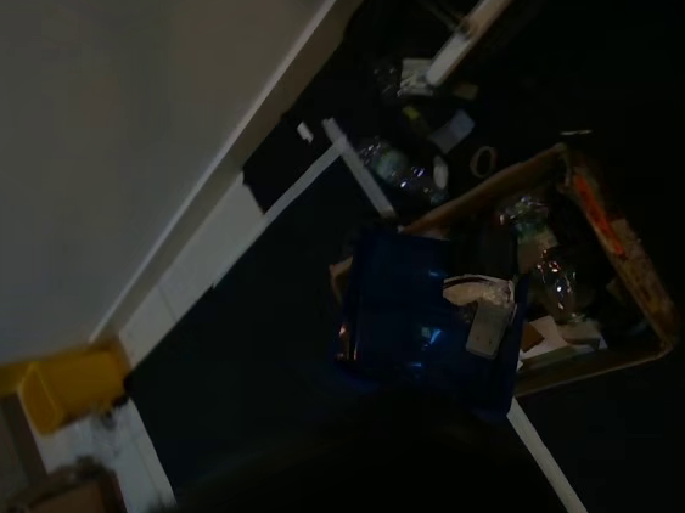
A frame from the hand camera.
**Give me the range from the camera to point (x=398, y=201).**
roughly 1061 mm

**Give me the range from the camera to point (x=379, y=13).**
roughly 975 mm

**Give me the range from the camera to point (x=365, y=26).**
roughly 1011 mm

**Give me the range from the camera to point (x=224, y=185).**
roughly 1493 mm

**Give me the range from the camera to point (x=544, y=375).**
roughly 865 mm

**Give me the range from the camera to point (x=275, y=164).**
roughly 1311 mm

